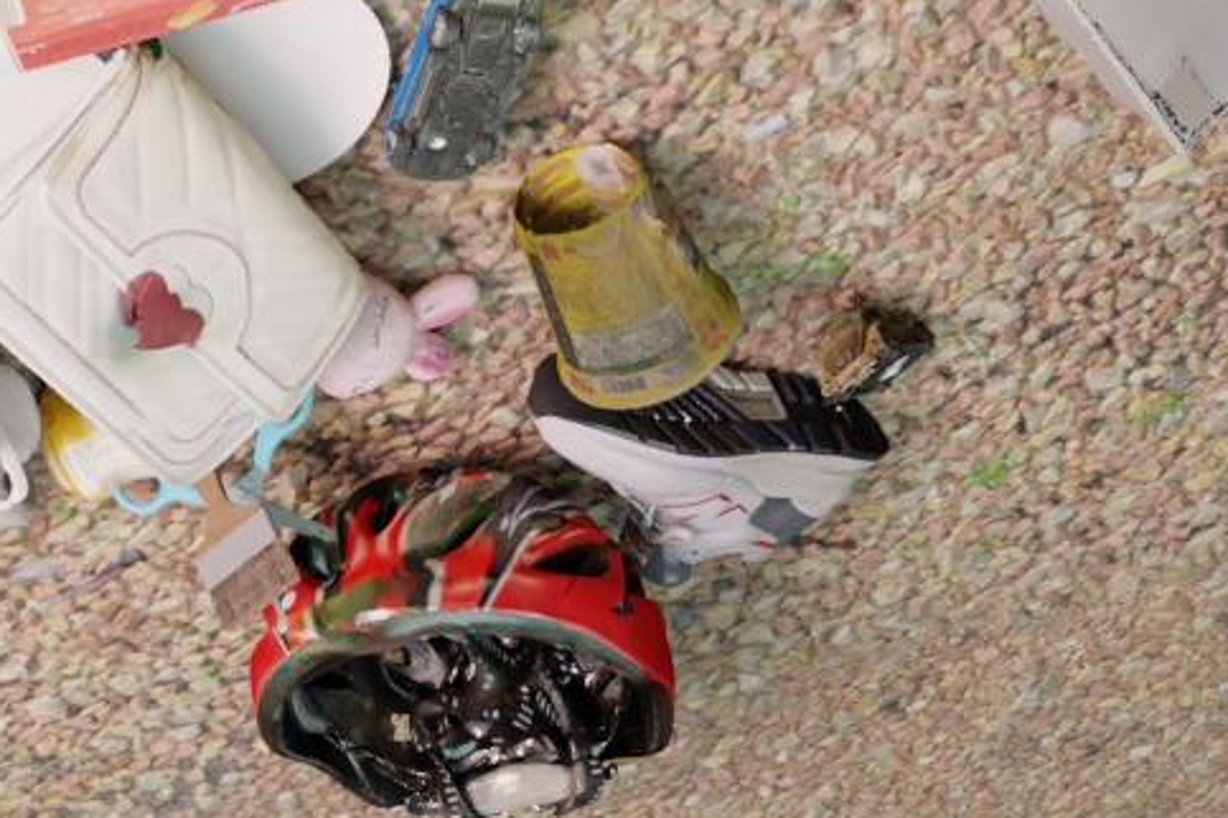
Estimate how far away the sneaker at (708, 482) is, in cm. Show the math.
Edge pixels: (534, 423), (889, 441)
Physical span parallel to the image plane ≈ 19.5 cm
Apparent span = √((889 − 534)² + (441 − 423)²) = 355 px
Focal length ≈ 2330 px
Depth = focal length × physical span ÷ apparent span = 2330 × 19.5 ÷ 355 = 128.0 cm
